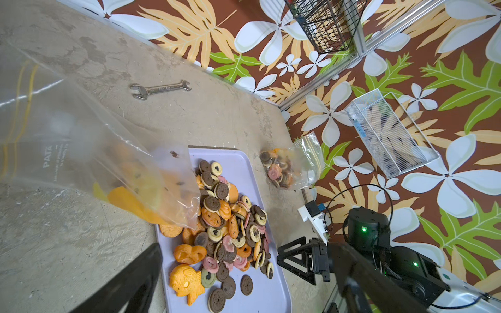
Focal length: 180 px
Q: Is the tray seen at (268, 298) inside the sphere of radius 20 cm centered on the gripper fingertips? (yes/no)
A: no
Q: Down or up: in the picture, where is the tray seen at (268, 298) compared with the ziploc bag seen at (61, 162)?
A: down
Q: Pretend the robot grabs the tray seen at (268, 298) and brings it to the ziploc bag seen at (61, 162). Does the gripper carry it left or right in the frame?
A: left
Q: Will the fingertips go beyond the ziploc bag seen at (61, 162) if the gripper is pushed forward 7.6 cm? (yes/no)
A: no
